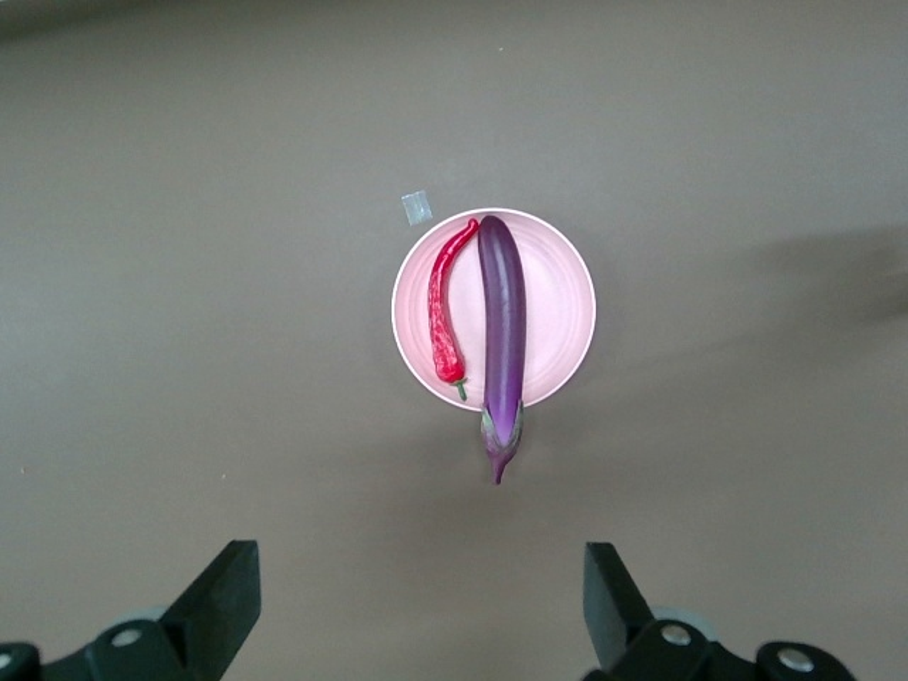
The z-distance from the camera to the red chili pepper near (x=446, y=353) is 53.4 centimetres.
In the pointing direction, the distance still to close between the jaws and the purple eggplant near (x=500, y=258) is 35.8 centimetres.
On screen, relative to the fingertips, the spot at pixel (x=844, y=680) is lower.
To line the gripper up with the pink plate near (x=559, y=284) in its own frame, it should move 11.0 centimetres right and 9.0 centimetres up.
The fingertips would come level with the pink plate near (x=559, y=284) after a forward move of 38.9 centimetres.
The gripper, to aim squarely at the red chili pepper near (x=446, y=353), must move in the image up.
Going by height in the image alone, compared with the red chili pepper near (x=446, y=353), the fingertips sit lower.
